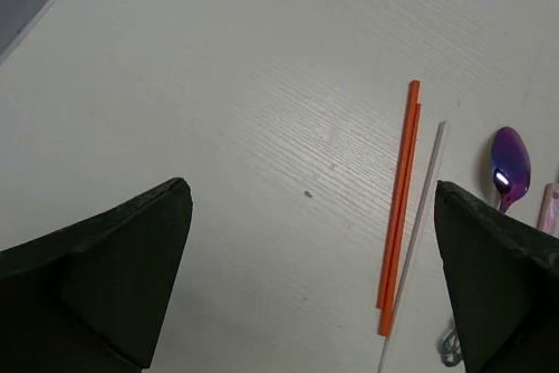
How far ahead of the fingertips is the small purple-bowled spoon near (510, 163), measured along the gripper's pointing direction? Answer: That'd be 13.1 cm.
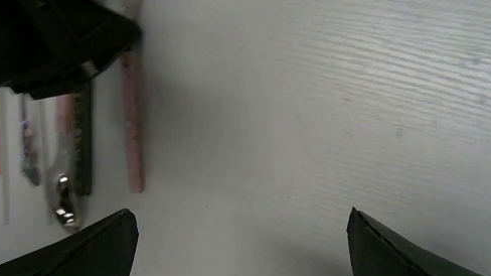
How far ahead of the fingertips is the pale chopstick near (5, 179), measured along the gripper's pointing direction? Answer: That'd be 17.6 cm.
